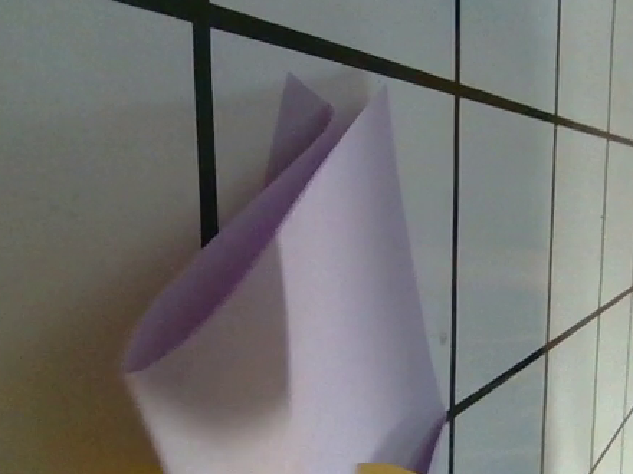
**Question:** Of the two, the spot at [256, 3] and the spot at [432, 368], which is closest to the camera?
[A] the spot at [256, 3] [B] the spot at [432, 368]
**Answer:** [A] the spot at [256, 3]

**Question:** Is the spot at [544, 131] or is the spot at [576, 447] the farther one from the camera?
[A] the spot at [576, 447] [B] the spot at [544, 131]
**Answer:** [A] the spot at [576, 447]

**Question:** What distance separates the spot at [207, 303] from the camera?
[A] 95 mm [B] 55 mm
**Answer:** [A] 95 mm

